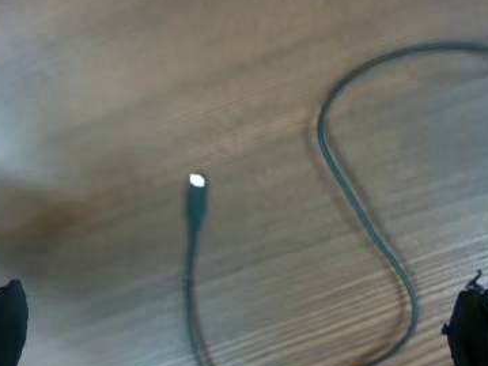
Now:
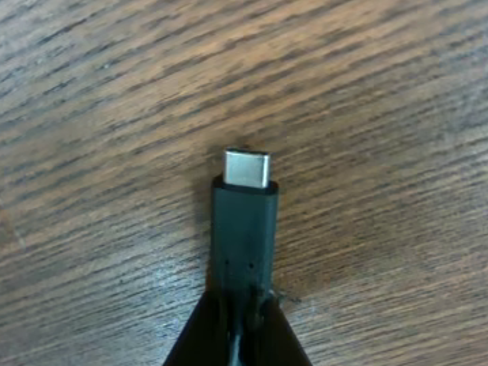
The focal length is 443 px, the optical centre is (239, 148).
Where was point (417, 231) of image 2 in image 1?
[247, 206]
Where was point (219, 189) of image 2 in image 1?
[191, 189]
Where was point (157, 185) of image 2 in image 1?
[173, 188]
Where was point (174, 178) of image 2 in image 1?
[178, 187]
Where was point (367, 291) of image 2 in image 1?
[234, 226]
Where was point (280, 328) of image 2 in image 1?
on the gripper
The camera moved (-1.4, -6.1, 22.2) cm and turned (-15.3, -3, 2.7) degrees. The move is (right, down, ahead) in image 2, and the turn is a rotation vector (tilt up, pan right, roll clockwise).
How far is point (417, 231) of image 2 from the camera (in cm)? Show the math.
Same point in image 1: (247, 206)
Lens distortion: small
With the camera's turn undone = (247, 206) rotated by (15.3, 3, -2.7) degrees = (270, 86)
Shift in x = 270 - 417 = -147 px
Pixels from centre = 270 - 239 = 31 px
Depth = (focal length · move right - pixels from centre · move ahead) / shift = (443 · (-1.4) - 31 · 22.2) / (-147) = (-620.2 - 688.2) / (-147) = -1308.4 / (-147) = 8.9 cm
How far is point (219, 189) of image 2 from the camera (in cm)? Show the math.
Same point in image 1: (191, 189)
Lens distortion: small
With the camera's turn undone = (191, 189) rotated by (15.3, 3, -2.7) degrees = (213, 72)
Shift in y = 72 - 189 = -117 px
Pixels from centre = 72 - 148 = -76 px
Depth = (focal length · move down - pixels from centre · move ahead) / shift = (443 · (-6.1) - (-76) · 22.2) / (-117) = (-2702.3 - (-1687.2)) / (-117) = -1015.1 / (-117) = 8.7 cm
